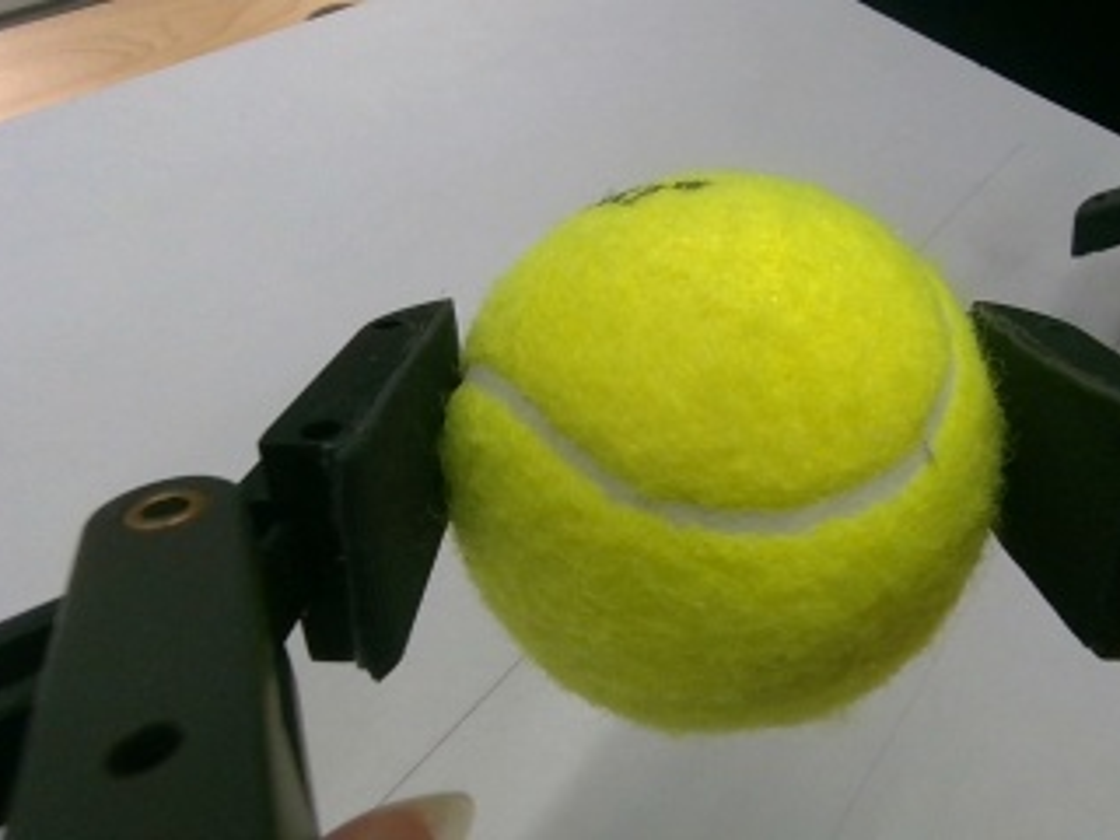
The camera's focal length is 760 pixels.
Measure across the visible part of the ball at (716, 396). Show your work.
Actual span ≈ 5.2 cm
Opposite edges: (693, 181), (753, 727)
Span in pixels = √((753 − 693)² + (727 − 181)²) = 549 px
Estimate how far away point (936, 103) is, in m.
0.426
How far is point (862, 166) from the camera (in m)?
0.376
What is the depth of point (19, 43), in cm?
36.4
